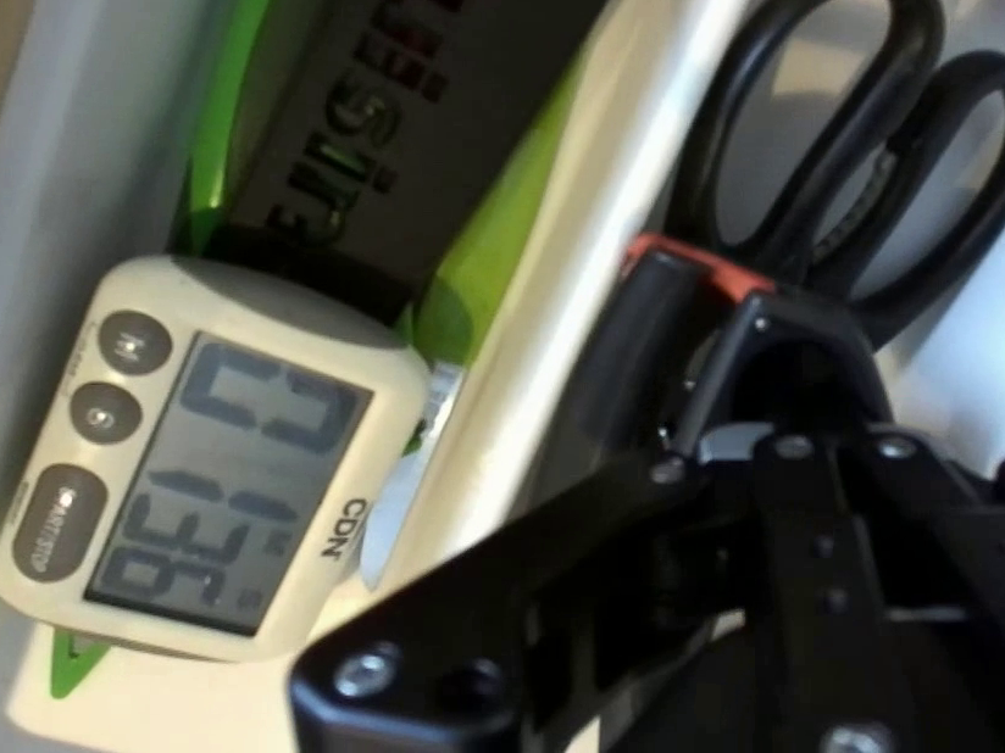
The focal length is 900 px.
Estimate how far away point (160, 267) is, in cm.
15.8
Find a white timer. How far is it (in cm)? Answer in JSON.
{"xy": [227, 472], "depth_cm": 17.5}
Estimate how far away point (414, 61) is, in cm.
16.9
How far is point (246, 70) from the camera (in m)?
0.168
